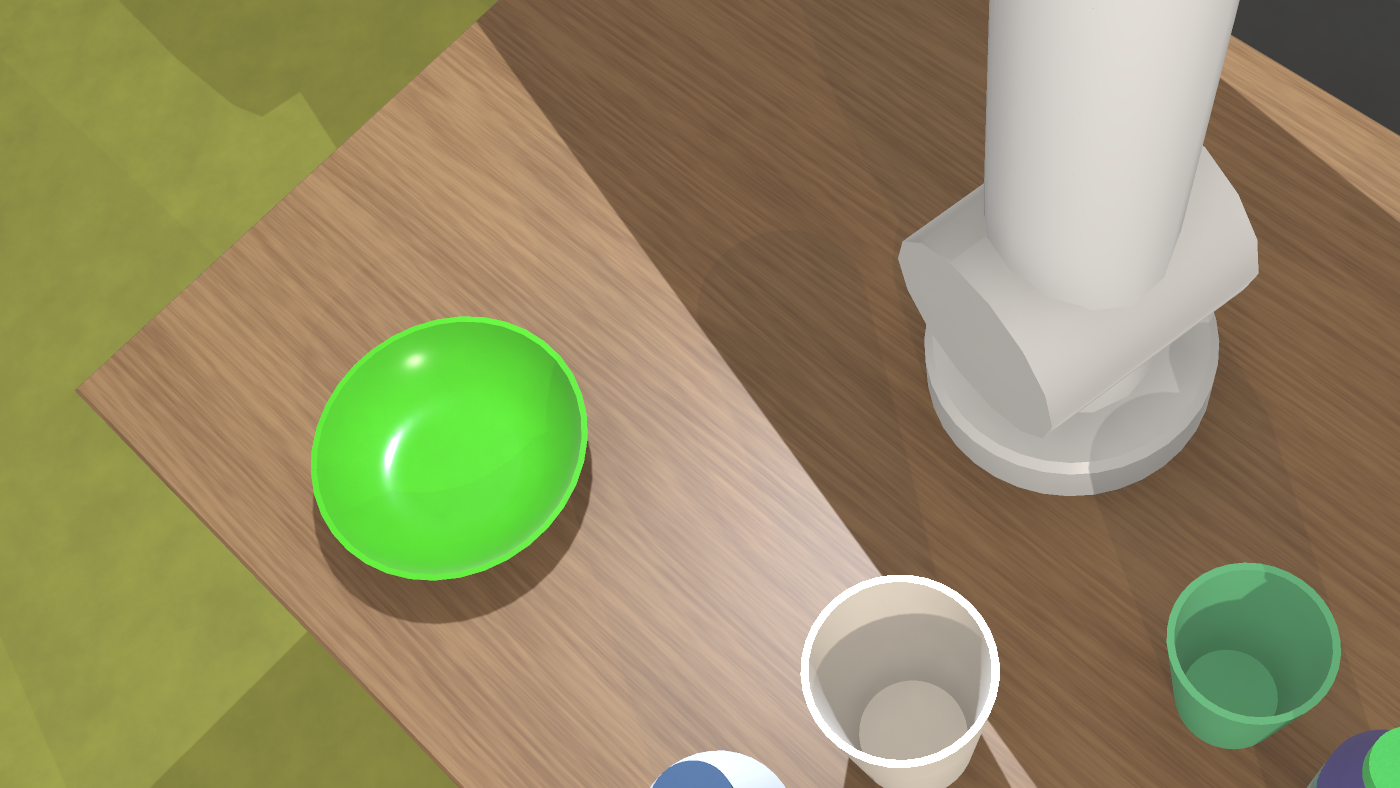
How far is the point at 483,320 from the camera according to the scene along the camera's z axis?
33.70 inches

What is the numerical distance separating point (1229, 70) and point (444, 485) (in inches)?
17.86

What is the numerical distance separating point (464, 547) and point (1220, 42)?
0.44m

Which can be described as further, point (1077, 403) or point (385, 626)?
point (385, 626)

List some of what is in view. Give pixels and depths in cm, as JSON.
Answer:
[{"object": "cup", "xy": [1249, 653], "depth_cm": 75.1}]

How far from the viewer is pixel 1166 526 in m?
0.79

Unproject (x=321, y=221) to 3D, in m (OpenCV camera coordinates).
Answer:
(-0.207, -0.094, 0.935)

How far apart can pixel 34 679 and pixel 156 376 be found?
85.6cm

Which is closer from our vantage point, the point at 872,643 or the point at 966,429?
the point at 872,643

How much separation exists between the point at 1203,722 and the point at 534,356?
0.36m

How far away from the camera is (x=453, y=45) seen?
0.97m

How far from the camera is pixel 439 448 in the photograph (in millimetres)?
861

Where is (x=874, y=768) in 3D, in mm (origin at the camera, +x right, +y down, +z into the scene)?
(68, 146, 670)

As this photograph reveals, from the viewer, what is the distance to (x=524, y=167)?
928 millimetres

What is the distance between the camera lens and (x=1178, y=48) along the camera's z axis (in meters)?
0.52

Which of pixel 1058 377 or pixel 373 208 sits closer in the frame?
pixel 1058 377

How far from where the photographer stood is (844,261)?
87.2cm

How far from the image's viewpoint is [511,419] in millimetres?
861
